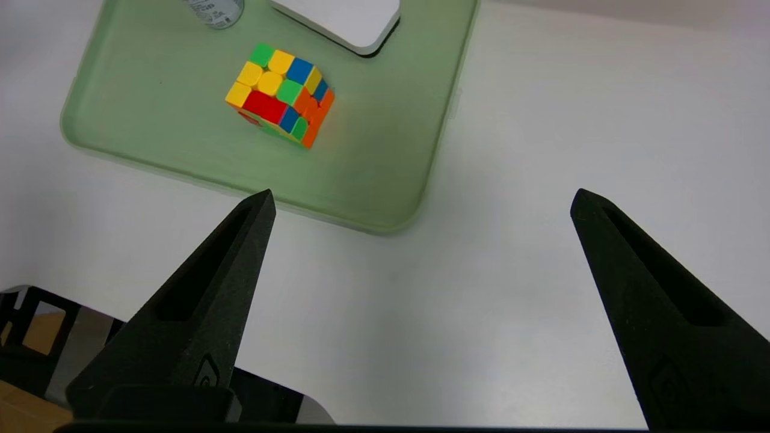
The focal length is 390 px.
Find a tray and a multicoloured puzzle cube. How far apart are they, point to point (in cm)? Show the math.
Tray: pixel (148, 115), depth ~ 38.4 cm
Multicoloured puzzle cube: pixel (279, 95), depth ~ 29.7 cm
Offset in the image plane ~ 15.6 cm
Depth offset = 38.4 - 29.7 = 8.7 cm
Total distance = sqrt(offset in the image plane**2 + depth offset**2) = sqrt(15.6**2 + 8.7**2) = 17.9 cm
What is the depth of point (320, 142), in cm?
34.6
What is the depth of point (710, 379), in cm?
6.4
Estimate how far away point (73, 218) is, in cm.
38.3
